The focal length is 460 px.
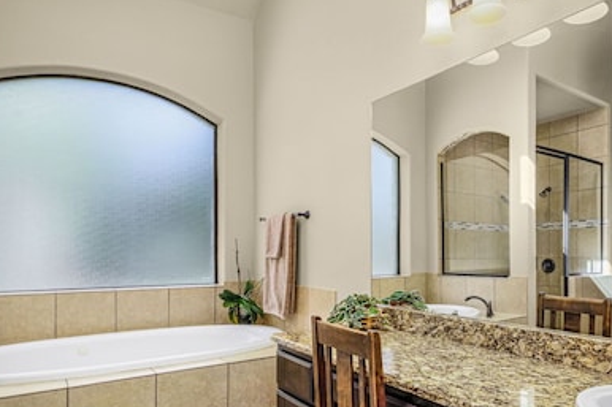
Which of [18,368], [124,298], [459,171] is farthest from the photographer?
[124,298]

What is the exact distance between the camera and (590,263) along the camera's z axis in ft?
4.76

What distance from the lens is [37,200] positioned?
128 inches

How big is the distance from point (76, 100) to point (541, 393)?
3.37m

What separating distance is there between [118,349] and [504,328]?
2.48 meters

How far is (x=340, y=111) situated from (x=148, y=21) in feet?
5.60

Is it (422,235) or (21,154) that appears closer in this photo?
(422,235)

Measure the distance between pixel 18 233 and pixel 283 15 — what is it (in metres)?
2.28

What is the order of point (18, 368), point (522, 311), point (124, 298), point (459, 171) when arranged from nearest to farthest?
point (522, 311)
point (459, 171)
point (18, 368)
point (124, 298)

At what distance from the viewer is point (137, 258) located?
11.4 ft

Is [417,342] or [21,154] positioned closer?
[417,342]

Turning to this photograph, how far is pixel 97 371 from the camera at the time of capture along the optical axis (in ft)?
7.49

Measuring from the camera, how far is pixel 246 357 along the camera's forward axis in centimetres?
256

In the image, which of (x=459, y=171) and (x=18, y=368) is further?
(x=18, y=368)

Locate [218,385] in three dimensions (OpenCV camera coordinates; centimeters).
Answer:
(-45, 95, 242)

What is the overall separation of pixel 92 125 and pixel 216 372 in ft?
6.59

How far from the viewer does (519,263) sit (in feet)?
5.52

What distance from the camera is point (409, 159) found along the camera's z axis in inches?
89.0

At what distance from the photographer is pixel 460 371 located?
4.58 feet

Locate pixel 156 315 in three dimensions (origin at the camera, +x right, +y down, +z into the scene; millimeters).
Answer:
(-1046, 810, 3395)

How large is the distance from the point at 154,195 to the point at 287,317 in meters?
1.35

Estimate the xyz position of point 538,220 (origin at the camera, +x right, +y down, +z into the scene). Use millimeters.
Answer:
(857, 64, 1620)

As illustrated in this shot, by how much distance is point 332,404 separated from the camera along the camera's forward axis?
1.44 m
